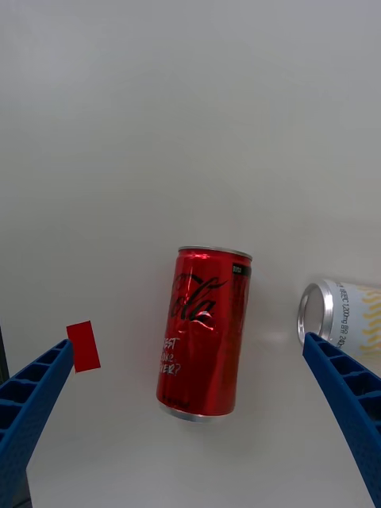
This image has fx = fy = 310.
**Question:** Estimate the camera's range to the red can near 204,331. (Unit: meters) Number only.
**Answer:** 0.188

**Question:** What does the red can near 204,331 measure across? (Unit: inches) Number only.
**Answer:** 1.9

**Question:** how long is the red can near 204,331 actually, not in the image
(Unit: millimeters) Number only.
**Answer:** 100

